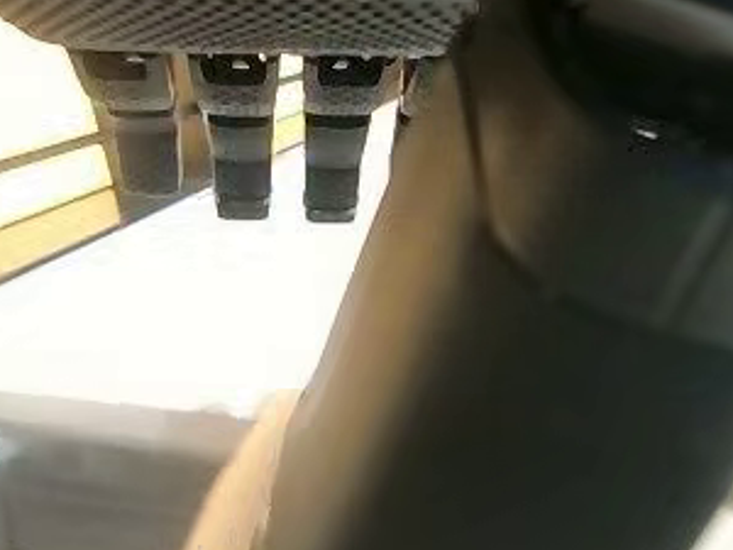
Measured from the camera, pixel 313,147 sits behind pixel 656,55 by 0.099 m.
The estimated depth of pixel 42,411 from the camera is 0.333 m.
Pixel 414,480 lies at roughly 0.063 m from the camera.
